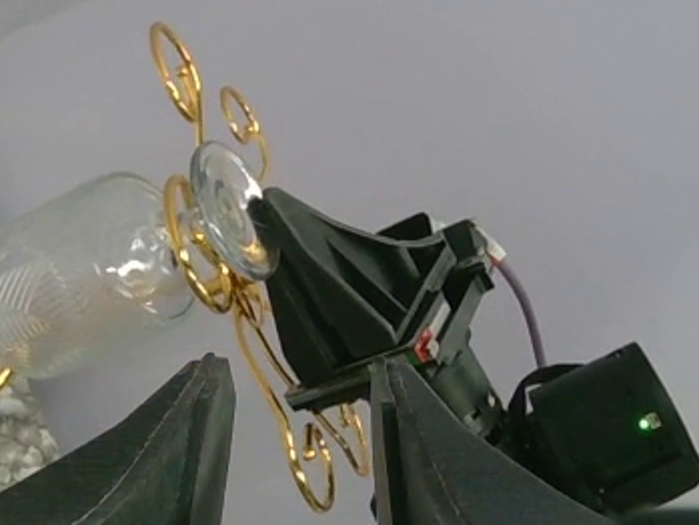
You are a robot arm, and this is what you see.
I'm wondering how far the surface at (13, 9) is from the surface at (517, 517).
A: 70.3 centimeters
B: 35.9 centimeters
A: 70.3 centimeters
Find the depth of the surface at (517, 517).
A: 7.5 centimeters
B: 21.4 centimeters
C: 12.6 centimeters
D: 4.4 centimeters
A: 7.5 centimeters
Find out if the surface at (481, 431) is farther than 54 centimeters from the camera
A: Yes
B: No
B: No
